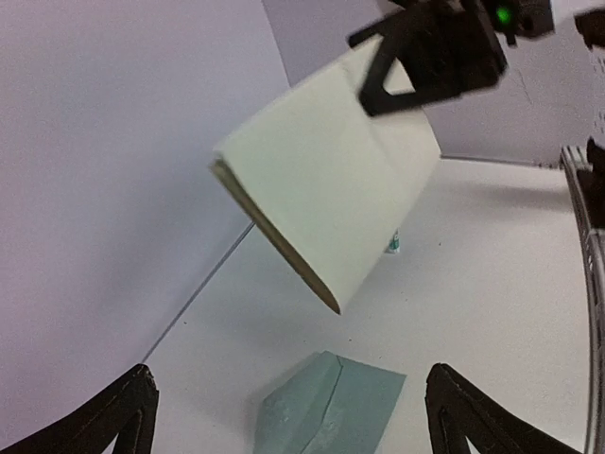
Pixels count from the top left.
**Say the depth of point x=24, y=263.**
0.356 metres

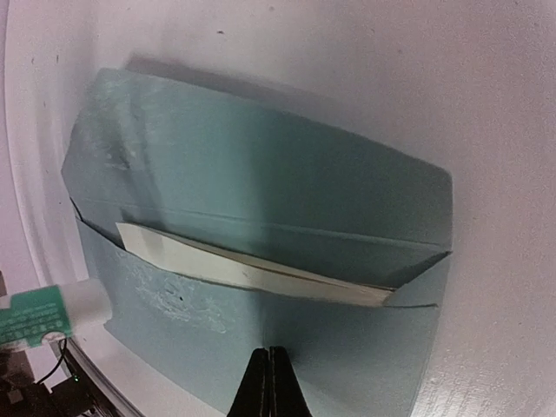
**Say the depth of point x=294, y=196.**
0.077 metres

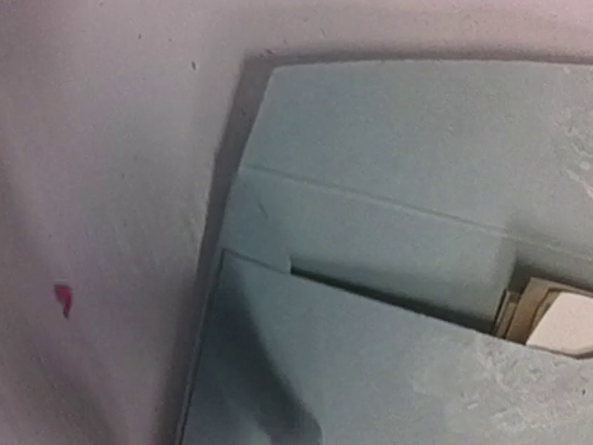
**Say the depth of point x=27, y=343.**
0.079 metres

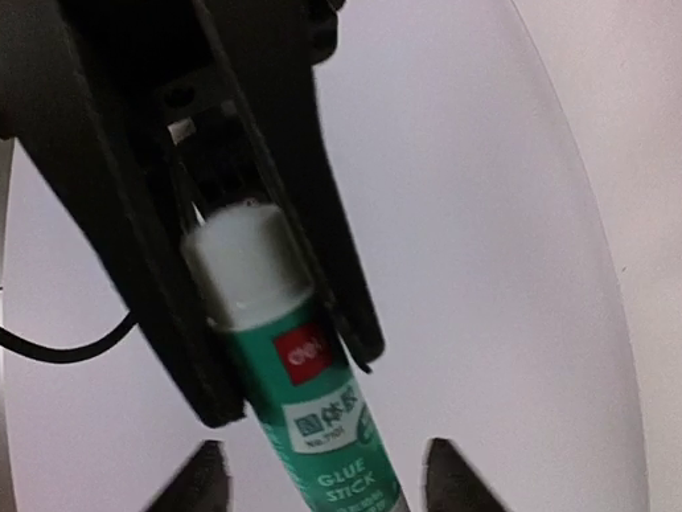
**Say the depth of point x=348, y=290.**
0.067 metres

